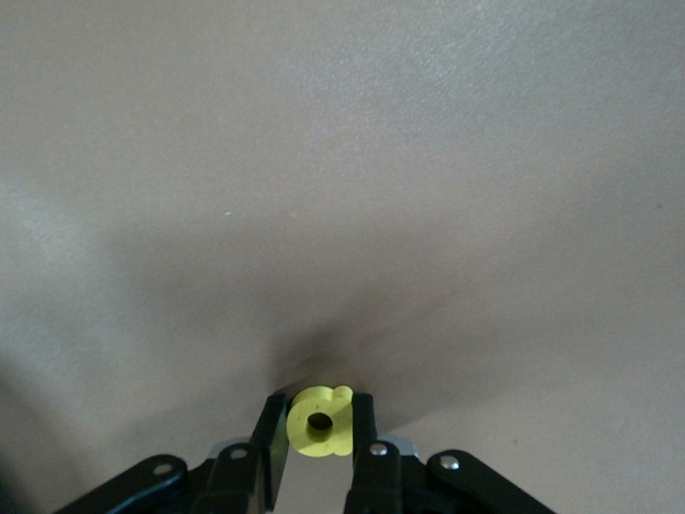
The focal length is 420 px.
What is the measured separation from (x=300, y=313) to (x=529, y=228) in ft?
0.28

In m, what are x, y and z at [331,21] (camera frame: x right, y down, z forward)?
(-0.005, -0.075, 0.130)

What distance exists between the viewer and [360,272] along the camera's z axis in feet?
0.48

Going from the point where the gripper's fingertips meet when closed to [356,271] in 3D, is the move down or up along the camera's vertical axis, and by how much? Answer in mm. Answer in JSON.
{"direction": "up", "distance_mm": 59}

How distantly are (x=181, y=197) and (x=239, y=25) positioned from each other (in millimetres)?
58

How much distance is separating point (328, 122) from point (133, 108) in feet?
0.21

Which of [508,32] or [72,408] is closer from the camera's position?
[508,32]

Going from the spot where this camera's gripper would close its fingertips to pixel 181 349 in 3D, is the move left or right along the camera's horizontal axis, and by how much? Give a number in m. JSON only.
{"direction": "left", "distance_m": 0.049}

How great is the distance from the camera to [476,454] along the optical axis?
16.3 centimetres

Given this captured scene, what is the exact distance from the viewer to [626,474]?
167 mm

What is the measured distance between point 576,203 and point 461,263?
1.76 inches

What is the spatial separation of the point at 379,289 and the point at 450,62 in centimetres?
7.9

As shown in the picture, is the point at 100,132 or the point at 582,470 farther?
the point at 582,470

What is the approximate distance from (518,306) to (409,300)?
4.0 centimetres

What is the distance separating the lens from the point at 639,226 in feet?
0.48

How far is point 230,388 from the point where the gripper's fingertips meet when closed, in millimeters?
37

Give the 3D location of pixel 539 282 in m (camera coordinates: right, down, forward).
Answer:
(0.070, 0.007, 0.149)

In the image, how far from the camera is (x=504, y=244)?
0.15m

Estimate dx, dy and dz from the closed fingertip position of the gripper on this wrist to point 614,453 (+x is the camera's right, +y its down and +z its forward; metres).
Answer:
(0.118, 0.015, 0.000)

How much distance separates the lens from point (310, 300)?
0.15 m

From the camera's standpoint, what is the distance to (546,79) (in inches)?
5.33

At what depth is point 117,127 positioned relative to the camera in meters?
0.13

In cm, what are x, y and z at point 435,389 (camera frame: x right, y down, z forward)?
(3.4, 4.8, 15.6)

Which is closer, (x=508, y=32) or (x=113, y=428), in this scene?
(x=508, y=32)

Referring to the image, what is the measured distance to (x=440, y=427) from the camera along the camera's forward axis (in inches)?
6.29
